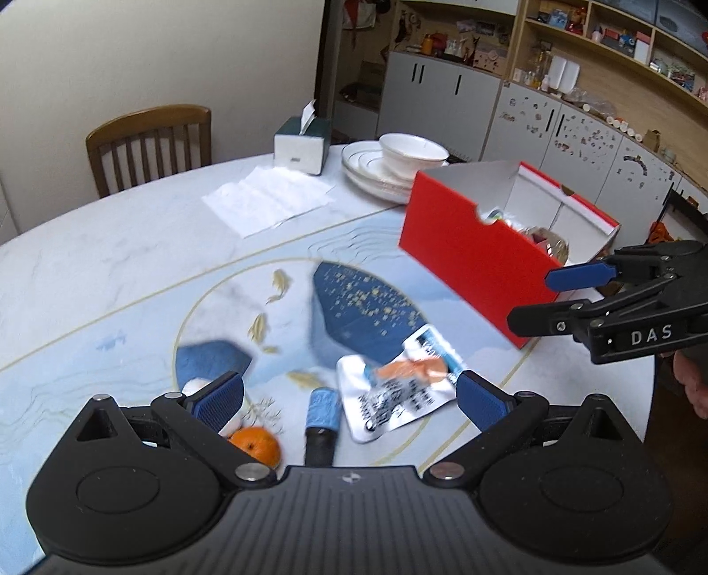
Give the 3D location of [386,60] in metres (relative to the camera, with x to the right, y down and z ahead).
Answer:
(0.290, -1.917, 2.209)

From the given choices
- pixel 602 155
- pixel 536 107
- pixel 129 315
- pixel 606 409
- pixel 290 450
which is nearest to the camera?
pixel 606 409

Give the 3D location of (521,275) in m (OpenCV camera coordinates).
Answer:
(0.169, -0.019, 0.296)

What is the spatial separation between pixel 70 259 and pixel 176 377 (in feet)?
0.92

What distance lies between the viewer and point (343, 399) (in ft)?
0.83

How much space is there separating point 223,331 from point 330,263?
15.2cm

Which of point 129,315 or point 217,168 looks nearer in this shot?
point 129,315

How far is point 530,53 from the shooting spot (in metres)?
1.51

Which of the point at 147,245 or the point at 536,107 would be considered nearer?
the point at 147,245

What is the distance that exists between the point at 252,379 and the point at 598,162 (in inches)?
78.97

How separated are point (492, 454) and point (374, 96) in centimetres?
295.8

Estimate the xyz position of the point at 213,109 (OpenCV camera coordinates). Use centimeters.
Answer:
(-50.7, -68.6, 101.7)

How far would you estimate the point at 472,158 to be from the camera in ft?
6.63

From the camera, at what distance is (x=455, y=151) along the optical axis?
210.3cm

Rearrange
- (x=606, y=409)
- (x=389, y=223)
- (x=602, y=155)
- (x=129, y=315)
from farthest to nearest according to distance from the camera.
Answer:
(x=602, y=155) → (x=389, y=223) → (x=129, y=315) → (x=606, y=409)

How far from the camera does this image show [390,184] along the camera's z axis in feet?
1.53

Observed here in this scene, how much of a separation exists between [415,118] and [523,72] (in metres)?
0.92

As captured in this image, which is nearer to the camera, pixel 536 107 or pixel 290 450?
pixel 290 450

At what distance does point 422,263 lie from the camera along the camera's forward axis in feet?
1.34

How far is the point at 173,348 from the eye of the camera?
0.27m

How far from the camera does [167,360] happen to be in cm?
26.4

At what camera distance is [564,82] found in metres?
1.46

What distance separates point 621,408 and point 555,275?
22.6 cm
